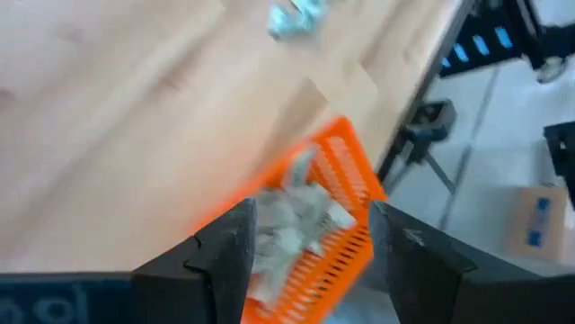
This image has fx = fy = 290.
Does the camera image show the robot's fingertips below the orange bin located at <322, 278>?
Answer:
No.
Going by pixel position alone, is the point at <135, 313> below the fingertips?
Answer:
Yes.
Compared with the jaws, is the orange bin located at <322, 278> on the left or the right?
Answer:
Right, I think.
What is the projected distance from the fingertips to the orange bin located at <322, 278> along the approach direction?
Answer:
Still 97 mm.
